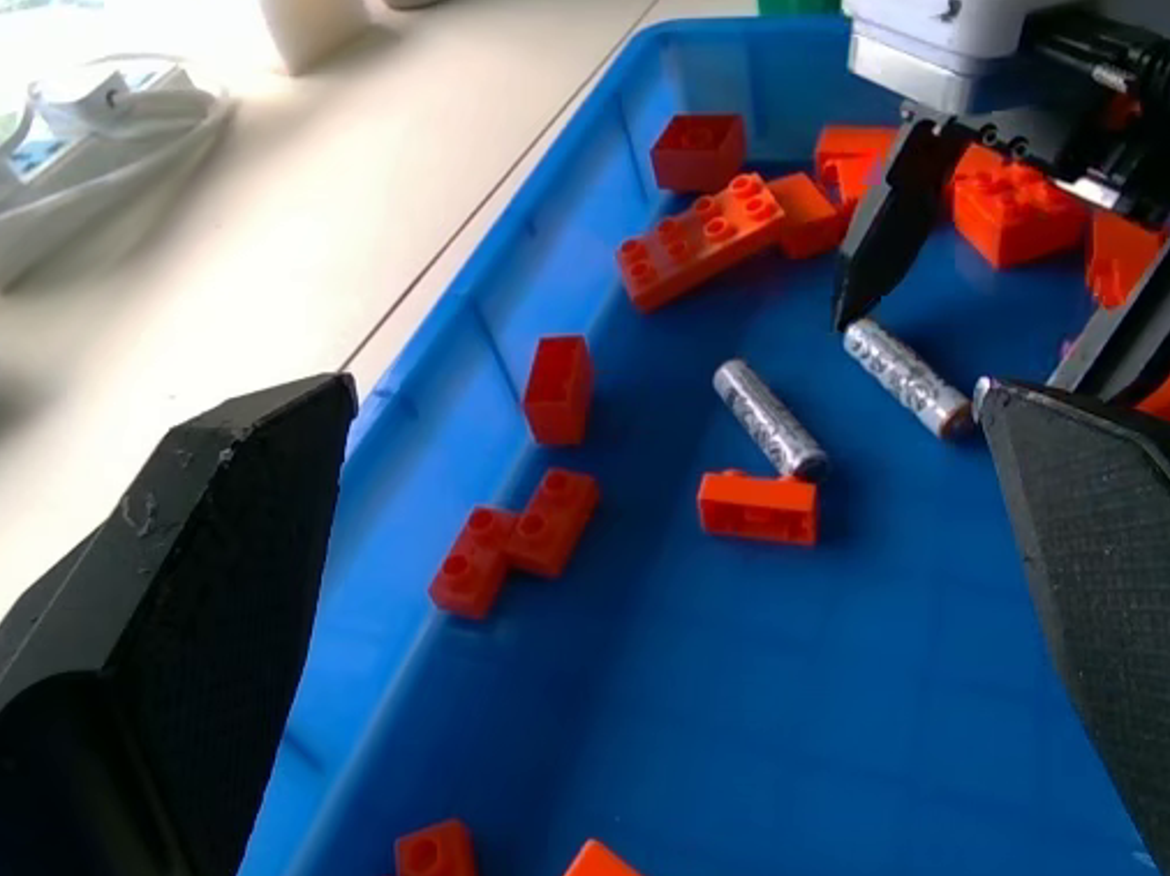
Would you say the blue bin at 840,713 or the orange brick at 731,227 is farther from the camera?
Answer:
The orange brick.
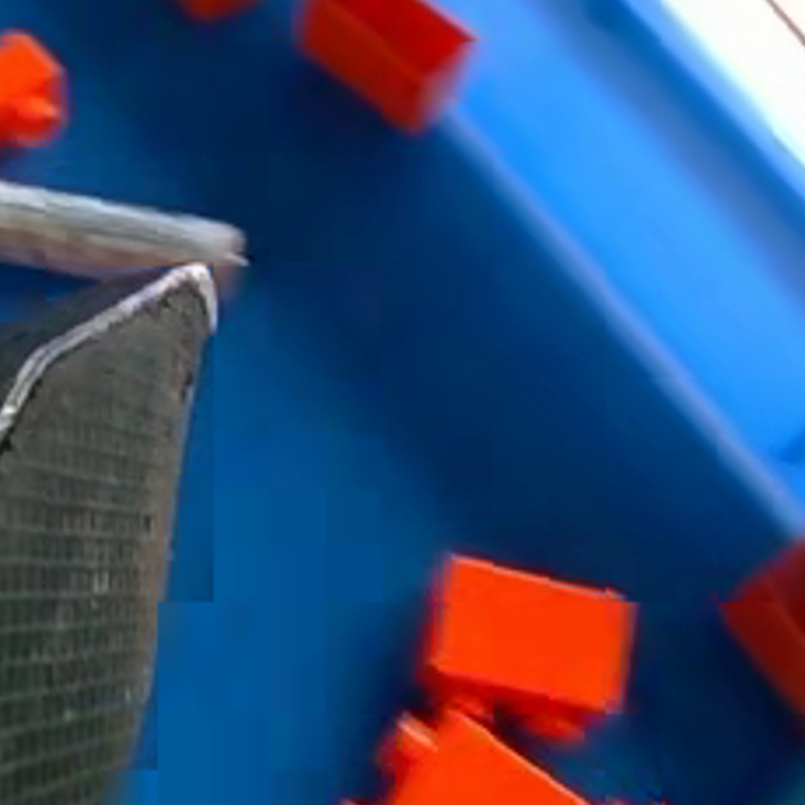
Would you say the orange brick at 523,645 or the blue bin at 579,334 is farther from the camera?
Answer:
The blue bin.
